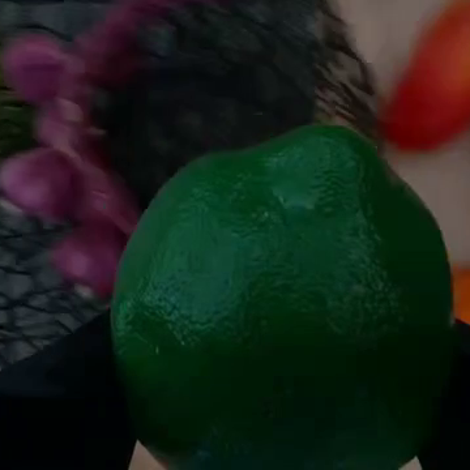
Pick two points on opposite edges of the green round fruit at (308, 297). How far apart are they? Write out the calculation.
True size ≈ 5.5 cm
Edges: (115, 297), (451, 297)
Apparent size = 451 − 115 = 336 px
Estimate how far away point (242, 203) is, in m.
0.063
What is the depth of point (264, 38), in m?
0.314
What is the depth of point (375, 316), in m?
0.062
